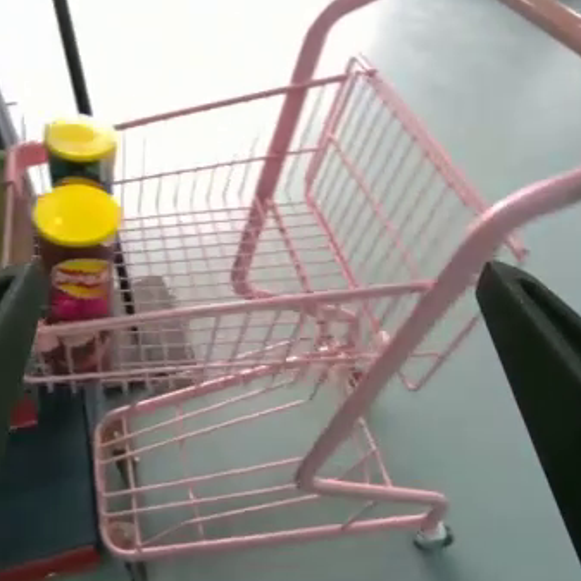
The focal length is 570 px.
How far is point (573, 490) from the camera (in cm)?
8.7
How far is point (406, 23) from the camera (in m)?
2.721
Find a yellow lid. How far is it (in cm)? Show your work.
Position in the image: (76, 211)
Opposite edges: (33, 215), (119, 215)
Span in the image = 119 - 33 = 86 px
Actual span ≈ 6.6 cm
Distance = focal length × actual span / span in the image = 570 × 6.6 / 86 = 43.7 cm
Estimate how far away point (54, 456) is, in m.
1.025
